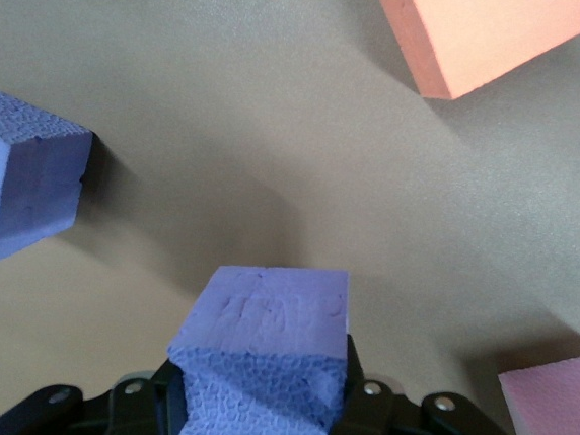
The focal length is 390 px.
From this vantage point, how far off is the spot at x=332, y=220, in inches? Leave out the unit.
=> 8.3
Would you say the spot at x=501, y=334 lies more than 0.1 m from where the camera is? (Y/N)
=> Y
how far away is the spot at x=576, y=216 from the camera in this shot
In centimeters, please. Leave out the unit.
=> 19.4
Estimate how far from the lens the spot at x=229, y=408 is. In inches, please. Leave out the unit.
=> 5.1
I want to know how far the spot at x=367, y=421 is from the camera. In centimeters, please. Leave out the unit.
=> 9.4
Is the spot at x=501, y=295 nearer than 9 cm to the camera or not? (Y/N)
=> N
